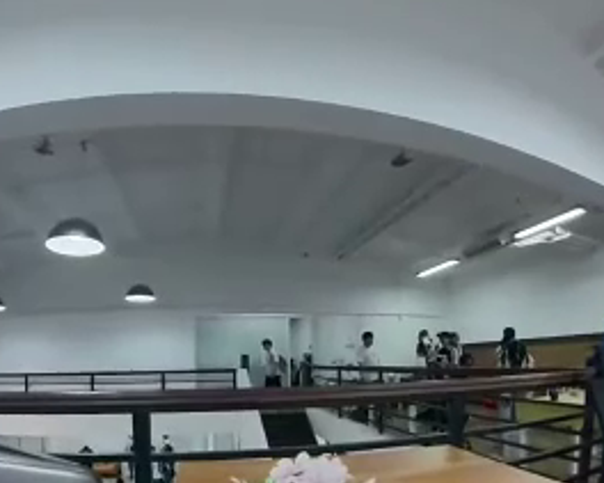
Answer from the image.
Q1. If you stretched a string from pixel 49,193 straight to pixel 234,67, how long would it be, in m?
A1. 3.56

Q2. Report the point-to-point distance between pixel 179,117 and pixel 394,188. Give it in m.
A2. 3.93

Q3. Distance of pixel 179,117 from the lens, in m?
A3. 1.51

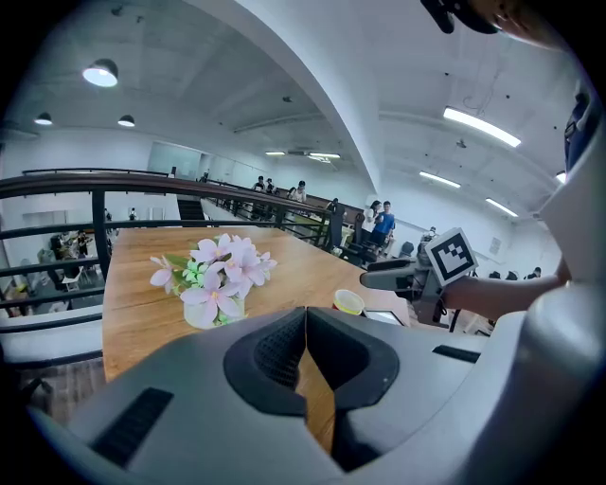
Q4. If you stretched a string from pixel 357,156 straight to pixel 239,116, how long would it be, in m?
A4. 4.31

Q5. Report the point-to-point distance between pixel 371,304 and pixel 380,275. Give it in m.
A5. 0.33

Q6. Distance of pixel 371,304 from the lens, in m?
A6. 0.48

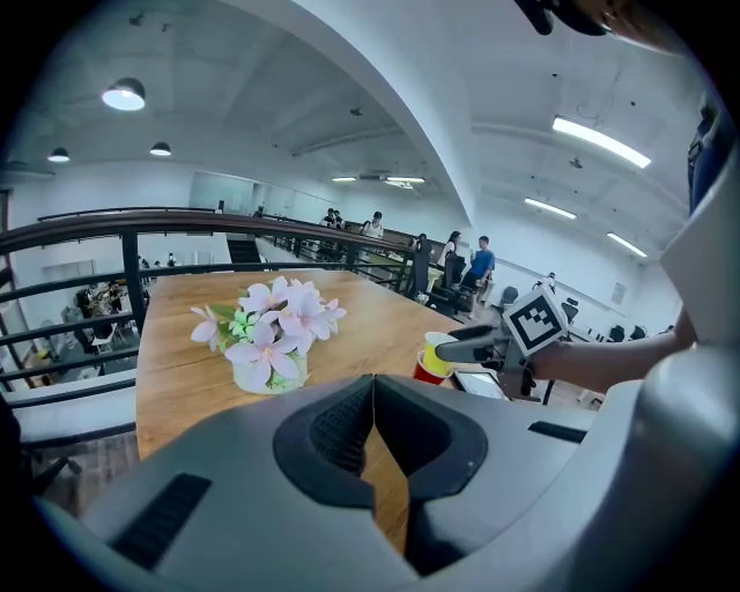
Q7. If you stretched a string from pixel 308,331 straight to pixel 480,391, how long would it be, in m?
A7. 0.42

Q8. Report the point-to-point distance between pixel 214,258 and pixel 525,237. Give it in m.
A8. 7.64

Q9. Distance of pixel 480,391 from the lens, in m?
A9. 0.35

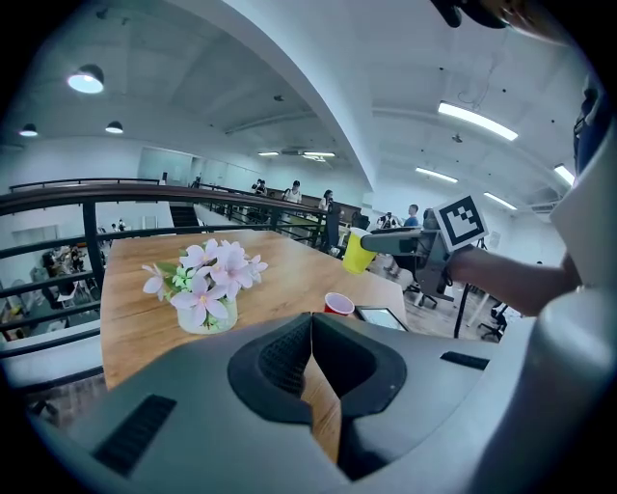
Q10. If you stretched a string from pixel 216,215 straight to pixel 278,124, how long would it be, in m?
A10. 3.41

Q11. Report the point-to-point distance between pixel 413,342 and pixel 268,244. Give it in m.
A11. 0.83

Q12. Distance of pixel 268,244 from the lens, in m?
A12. 0.83

